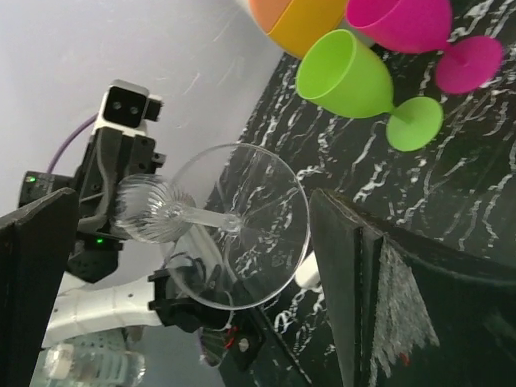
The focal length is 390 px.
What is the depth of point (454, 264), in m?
0.07
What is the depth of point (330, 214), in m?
0.12
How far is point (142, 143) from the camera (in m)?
0.40
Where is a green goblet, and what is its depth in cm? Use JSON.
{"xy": [344, 77], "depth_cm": 39.1}
